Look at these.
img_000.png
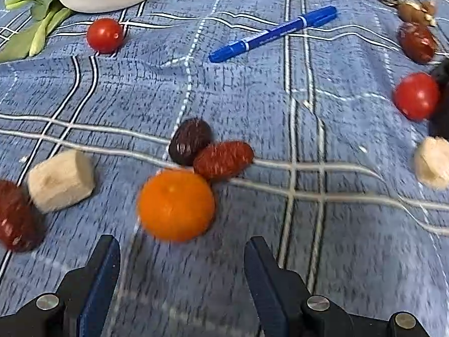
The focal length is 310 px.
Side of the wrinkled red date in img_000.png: left.
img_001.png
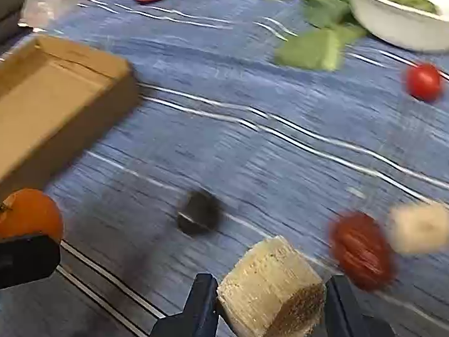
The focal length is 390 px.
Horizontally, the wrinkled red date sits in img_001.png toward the right.
